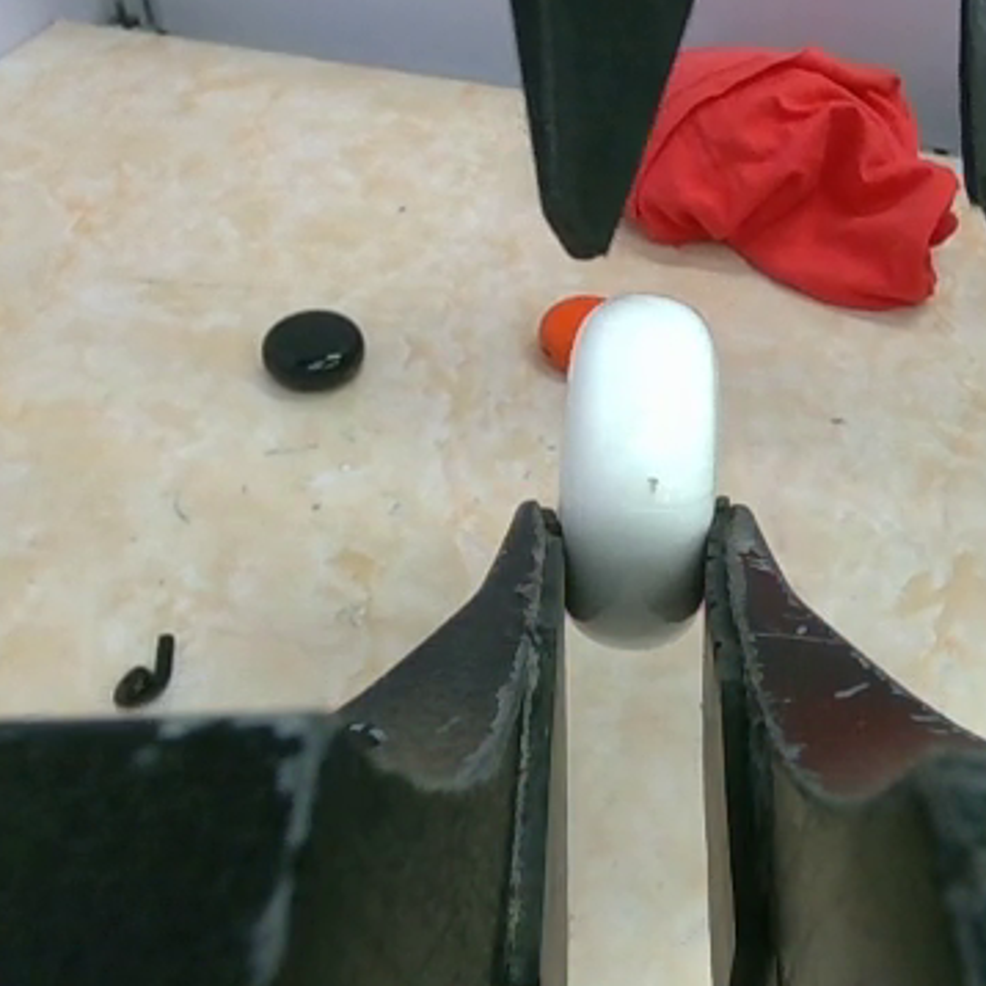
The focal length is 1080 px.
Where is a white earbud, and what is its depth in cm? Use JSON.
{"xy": [640, 406], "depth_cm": 13.3}
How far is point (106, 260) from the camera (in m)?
0.60
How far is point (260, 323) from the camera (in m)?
0.56
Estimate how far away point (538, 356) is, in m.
0.55
